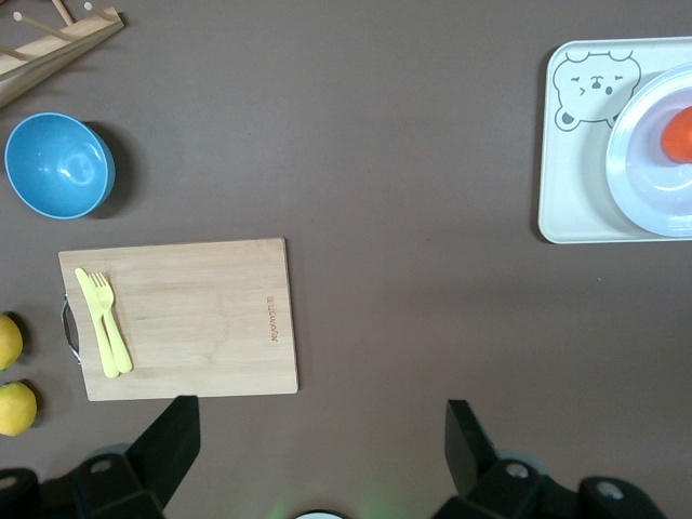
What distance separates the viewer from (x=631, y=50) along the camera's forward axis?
547 millimetres

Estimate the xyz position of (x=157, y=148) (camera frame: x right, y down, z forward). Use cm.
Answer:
(-27.0, -16.2, 58.5)

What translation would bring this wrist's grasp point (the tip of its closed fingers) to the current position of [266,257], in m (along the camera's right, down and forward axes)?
(-0.108, -0.071, 0.433)

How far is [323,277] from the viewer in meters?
0.616

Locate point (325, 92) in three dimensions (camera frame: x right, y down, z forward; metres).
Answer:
(-0.032, -0.233, 0.566)

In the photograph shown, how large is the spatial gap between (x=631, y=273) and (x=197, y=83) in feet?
2.205

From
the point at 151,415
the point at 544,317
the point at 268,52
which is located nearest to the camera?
the point at 268,52

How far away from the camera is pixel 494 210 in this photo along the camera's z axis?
1.946ft

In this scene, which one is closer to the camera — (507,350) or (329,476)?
(507,350)

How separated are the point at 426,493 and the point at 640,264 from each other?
19.14 inches

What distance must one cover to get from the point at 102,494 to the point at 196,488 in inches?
27.67

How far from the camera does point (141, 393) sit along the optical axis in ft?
2.136

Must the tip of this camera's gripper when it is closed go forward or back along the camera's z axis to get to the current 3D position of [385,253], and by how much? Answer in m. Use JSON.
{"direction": "forward", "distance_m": 0.444}

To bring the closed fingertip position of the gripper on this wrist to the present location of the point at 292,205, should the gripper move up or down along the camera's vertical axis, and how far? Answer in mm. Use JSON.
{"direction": "up", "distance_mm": 145}

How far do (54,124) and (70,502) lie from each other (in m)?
0.599

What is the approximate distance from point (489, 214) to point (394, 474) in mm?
439

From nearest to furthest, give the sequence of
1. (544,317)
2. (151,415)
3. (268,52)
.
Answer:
1. (268,52)
2. (544,317)
3. (151,415)

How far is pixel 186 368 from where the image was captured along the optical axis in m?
0.638

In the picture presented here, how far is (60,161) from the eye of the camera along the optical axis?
22.62 inches

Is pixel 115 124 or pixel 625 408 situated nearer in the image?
pixel 115 124

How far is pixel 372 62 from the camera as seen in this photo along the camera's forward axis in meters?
0.558

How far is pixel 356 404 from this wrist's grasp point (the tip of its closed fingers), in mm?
516

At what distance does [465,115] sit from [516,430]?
48.7 centimetres

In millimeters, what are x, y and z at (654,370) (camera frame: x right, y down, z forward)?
(466, 162, 634)

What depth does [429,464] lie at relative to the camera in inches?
26.52

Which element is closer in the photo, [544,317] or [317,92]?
[317,92]

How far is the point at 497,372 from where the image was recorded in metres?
0.640
